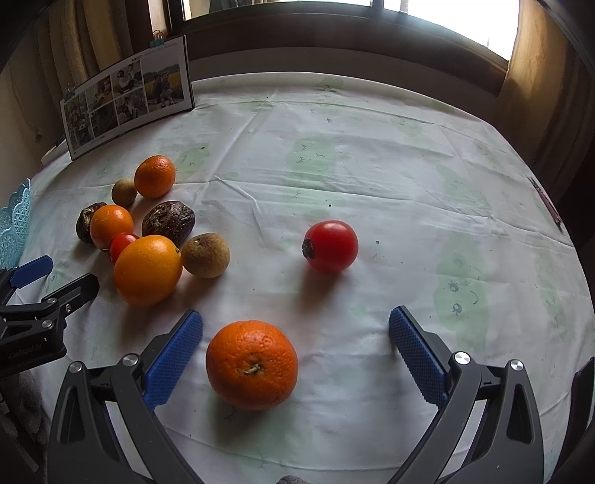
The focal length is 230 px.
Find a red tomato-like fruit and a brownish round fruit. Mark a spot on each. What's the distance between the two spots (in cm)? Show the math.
Red tomato-like fruit: pixel (329, 247), depth ~ 11.1 cm
Brownish round fruit: pixel (205, 254), depth ~ 11.3 cm
Difference across the image ~ 6.4 cm
Depth difference = 11.3 - 11.1 = 0.2 cm
Straight-line distance = sqrt(difference across the image**2 + depth difference**2) = sqrt(6.4**2 + 0.2**2) = 6.4 cm
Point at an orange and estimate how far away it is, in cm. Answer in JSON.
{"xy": [251, 357], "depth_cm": 7.3}
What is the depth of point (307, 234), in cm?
11.8
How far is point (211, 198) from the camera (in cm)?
16.5
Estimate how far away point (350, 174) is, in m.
0.178
